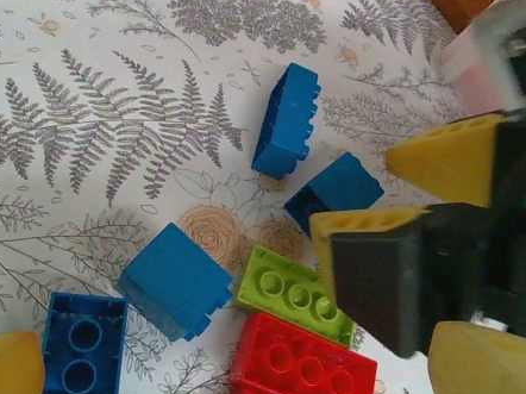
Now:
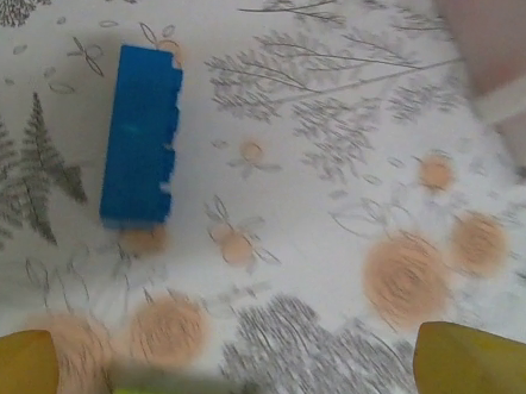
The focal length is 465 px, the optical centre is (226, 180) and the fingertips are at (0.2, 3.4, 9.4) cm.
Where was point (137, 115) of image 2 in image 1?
[297, 98]
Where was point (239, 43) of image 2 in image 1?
[341, 93]
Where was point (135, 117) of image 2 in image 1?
[295, 98]
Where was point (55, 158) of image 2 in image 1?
[227, 121]
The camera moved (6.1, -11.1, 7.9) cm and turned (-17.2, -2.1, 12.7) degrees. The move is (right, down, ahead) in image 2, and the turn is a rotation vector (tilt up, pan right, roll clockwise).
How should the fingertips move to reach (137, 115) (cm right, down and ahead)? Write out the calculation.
In image 1: (297, 98)
Lens distortion: small
With the camera's turn undone = (297, 98) rotated by (17.2, 2.1, -12.7) degrees = (285, -77)
Parallax in y = -77 − 115 = -192 px
Pixels from centre = -77 − 180 = -257 px
Depth = (focal length × move down − pixels from centre × move ahead) / parallax = (465 × (-11.1) − (-257) × 7.9) / (-192) = (-5161.5 − (-2030.3)) / (-192) = -3131.2 / (-192) = 16.3 cm
Right of the camera = (x − centre x) × depth / focal length = (137 − 226) × 16.3 / 465 = -3.1 cm
Down from the camera = (y − centre y) × depth / focal length = (115 − 180) × 16.3 / 465 = -2.3 cm
Offset = (right, down, depth) − fingertips = (-3.1, -2.3, 16.3) − (0.2, 3.4, 9.4) = (-3.3, -5.7, 6.9) cm
Between the fingers? no
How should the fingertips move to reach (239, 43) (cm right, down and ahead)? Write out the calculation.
In image 1: (341, 93)
Lens distortion: small
With the camera's turn undone = (341, 93) rotated by (17.2, 2.1, -12.7) degrees = (333, -96)
Parallax in y = -96 − 43 = -139 px
Pixels from centre = -96 − 180 = -276 px
Depth = (focal length × move down − pixels from centre × move ahead) / parallax = (465 × (-11.1) − (-276) × 7.9) / (-139) = (-5161.5 − (-2180.4)) / (-139) = -2981.1 / (-139) = 21.4 cm
Right of the camera = (x − centre x) × depth / focal length = (239 − 226) × 21.4 / 465 = 0.6 cm
Down from the camera = (y − centre y) × depth / focal length = (43 − 180) × 21.4 / 465 = -6.3 cm
Offset = (right, down, depth) − fingertips = (0.6, -6.3, 21.4) − (0.2, 3.4, 9.4) = (0.4, -9.7, 12.0) cm
Between the fingers? no
